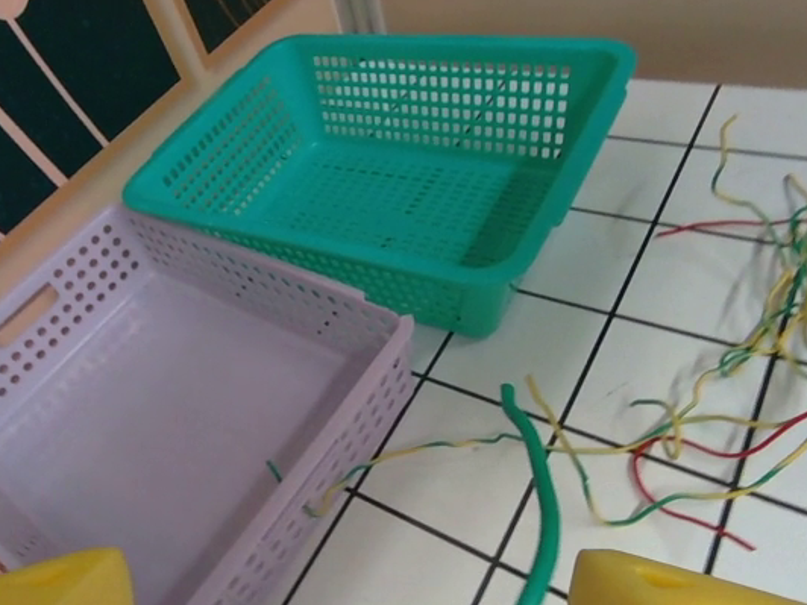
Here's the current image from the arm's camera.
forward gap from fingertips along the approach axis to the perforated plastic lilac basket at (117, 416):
348 millimeters.
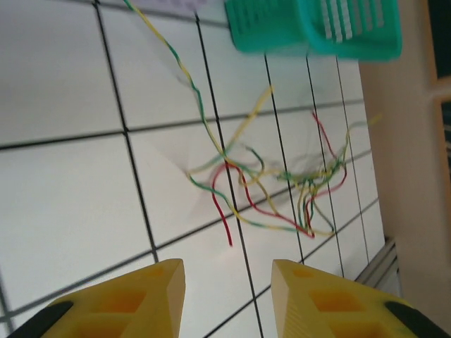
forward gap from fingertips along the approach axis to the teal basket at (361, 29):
376 millimeters.
